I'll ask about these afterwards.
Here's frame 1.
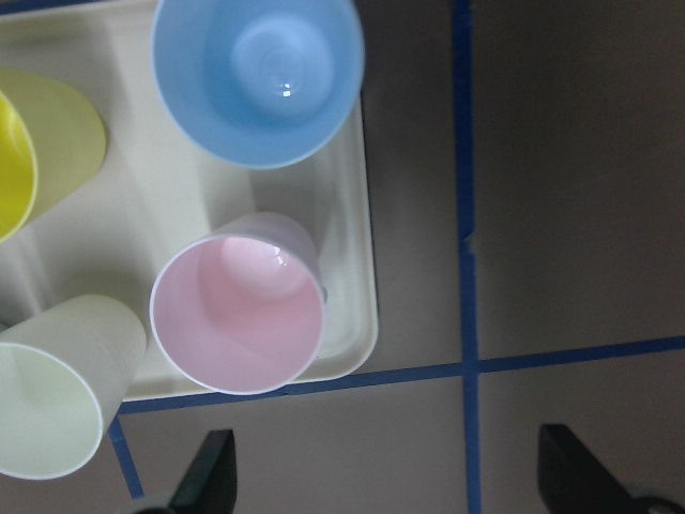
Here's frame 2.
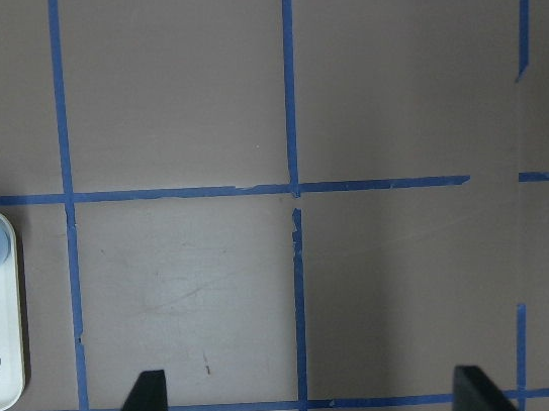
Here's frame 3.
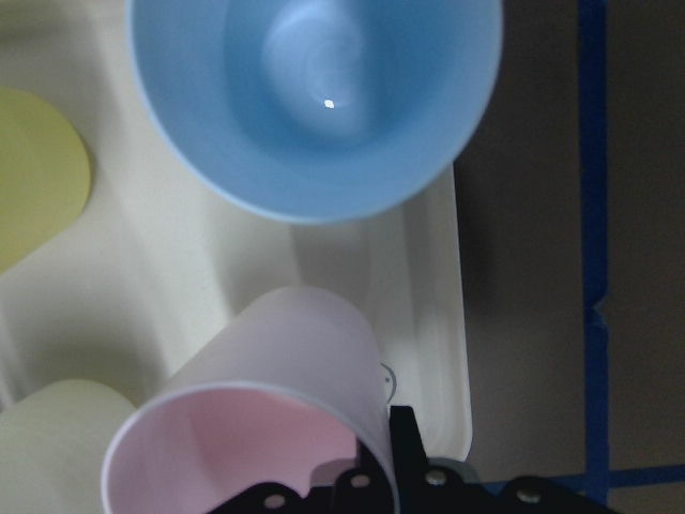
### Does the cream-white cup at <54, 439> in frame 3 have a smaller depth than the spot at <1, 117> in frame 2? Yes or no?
yes

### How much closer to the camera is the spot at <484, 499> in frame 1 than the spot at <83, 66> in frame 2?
12 cm

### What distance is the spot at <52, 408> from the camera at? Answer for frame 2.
roughly 51 cm

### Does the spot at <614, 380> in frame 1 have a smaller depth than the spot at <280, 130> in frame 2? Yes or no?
yes

